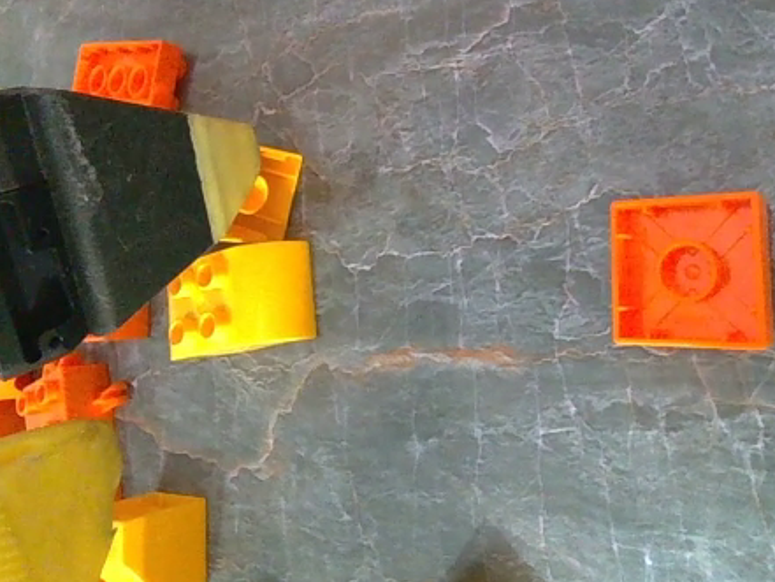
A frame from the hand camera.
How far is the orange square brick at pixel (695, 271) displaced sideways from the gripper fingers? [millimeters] 50 millimeters to the right
